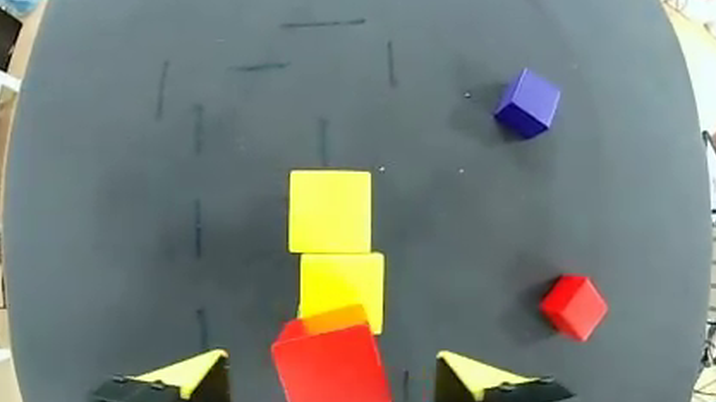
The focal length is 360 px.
Input: Looking at the yellow cube at (330, 201), how wide is it?
Options: 1.9 cm | 2.9 cm
Output: 2.9 cm
Input: what is distance of the red cube at (333, 378) to the camera
Options: 5.2 cm | 10.0 cm
Output: 10.0 cm
Input: what's the real distance the red cube at (333, 378) to the yellow cube at (330, 201)
Options: 6.2 cm | 17.0 cm | 10.2 cm | 28.1 cm
Output: 6.2 cm
